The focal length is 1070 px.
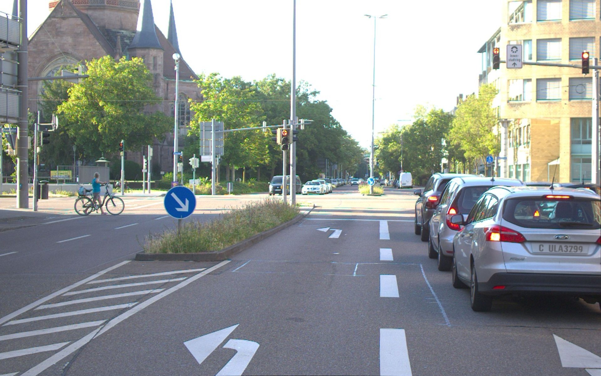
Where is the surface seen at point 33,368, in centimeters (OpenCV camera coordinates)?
(-213, 147, 861)

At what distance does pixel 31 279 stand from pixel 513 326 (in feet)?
25.3

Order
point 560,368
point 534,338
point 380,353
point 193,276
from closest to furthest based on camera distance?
1. point 560,368
2. point 380,353
3. point 534,338
4. point 193,276

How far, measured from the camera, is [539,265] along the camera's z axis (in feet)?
38.4

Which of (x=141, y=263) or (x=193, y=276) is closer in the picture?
(x=193, y=276)

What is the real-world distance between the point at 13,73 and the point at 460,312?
119 feet

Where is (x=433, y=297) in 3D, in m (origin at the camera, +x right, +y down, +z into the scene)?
(1.80, 1.50, 14.32)

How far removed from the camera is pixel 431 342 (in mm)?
10415

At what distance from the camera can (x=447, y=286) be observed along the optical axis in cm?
1575

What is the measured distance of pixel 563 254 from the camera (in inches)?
455

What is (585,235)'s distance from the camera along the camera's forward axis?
11742 mm

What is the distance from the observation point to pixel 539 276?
38.4 ft

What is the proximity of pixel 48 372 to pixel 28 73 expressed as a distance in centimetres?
4060

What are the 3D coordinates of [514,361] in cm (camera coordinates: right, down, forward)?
(190, 155, 945)

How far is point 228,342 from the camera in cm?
994

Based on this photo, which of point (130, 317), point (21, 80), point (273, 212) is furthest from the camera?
point (21, 80)

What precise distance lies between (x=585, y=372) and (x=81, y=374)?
413 centimetres

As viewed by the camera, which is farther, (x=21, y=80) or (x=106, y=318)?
(x=21, y=80)

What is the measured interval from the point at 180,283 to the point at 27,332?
4.79 m

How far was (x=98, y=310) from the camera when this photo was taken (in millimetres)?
12192

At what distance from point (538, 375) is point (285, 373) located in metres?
2.08

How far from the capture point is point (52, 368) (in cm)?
851

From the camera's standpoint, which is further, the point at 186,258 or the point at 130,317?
the point at 186,258
